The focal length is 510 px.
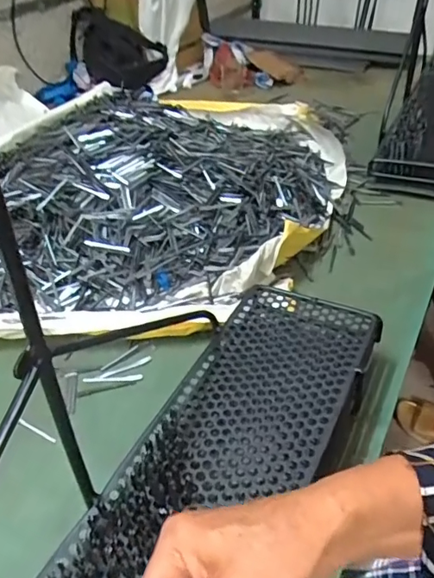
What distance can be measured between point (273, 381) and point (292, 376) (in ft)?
0.059

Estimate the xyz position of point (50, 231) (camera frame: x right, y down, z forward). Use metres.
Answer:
(-0.253, -0.088, 0.767)

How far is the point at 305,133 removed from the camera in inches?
42.40

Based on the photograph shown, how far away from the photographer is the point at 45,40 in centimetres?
137.7

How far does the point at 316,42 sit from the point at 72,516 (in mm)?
1456

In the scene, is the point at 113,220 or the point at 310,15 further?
the point at 310,15

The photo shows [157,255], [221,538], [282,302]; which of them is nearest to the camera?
[221,538]

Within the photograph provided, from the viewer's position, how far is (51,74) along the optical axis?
4.686 feet

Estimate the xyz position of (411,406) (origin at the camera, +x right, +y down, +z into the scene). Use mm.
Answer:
(472, 286, 1263)

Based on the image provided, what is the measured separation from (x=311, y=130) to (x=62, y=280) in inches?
24.63

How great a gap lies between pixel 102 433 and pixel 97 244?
326 millimetres

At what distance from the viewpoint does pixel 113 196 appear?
0.810 meters

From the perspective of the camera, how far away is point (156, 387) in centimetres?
56.9

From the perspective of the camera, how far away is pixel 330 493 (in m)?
0.274

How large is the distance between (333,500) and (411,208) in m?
0.687

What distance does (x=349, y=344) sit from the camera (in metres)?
0.518

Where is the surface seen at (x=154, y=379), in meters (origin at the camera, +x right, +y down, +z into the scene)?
(-0.071, 0.103, 0.578)

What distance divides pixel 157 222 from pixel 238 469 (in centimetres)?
44.2

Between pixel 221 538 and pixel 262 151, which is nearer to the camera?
pixel 221 538

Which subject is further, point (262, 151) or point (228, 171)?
point (262, 151)

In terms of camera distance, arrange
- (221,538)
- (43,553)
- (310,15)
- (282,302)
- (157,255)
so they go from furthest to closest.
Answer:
(310,15) → (157,255) → (282,302) → (43,553) → (221,538)

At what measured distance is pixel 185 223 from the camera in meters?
0.768

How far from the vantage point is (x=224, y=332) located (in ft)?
1.773
